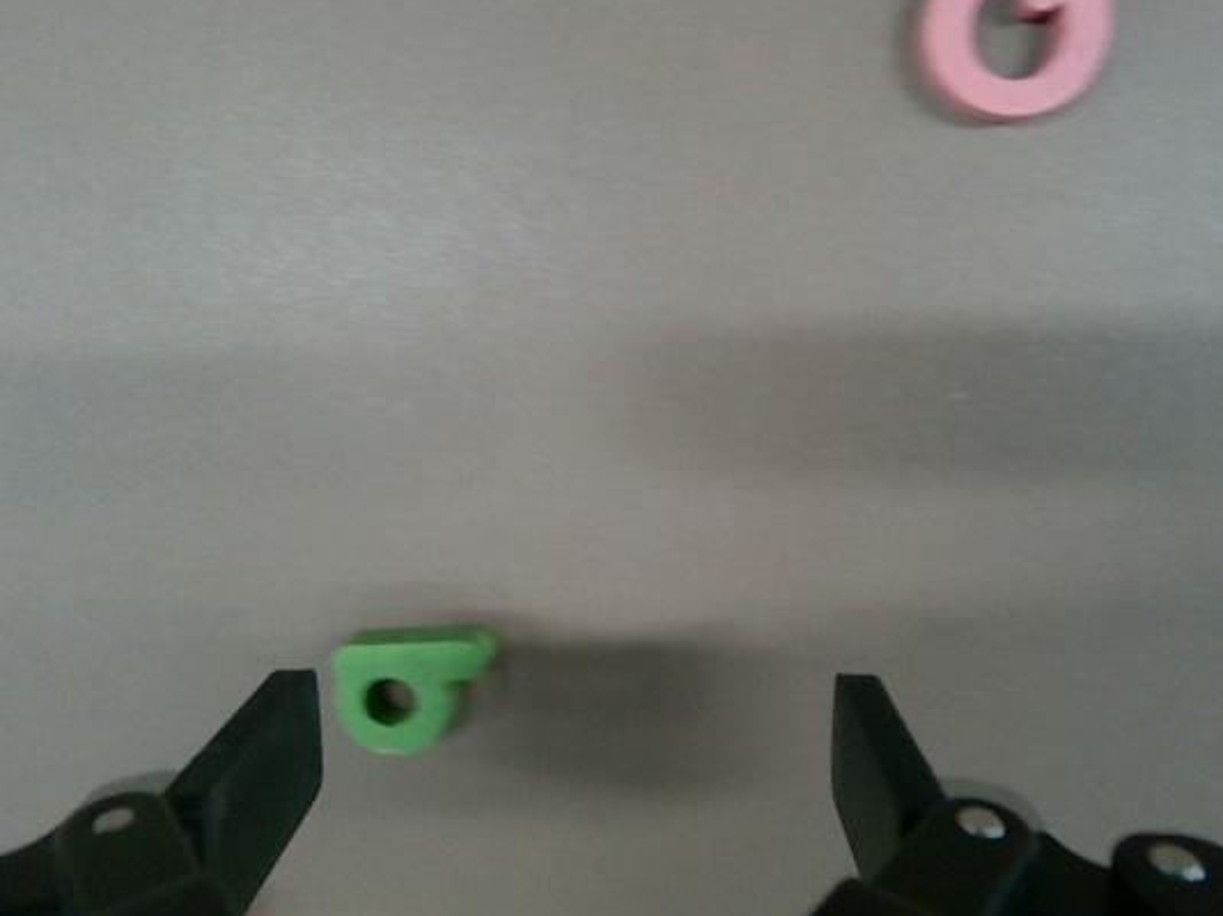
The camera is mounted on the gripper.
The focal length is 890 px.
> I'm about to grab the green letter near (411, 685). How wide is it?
27 millimeters
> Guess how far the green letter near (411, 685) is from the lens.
184 millimeters
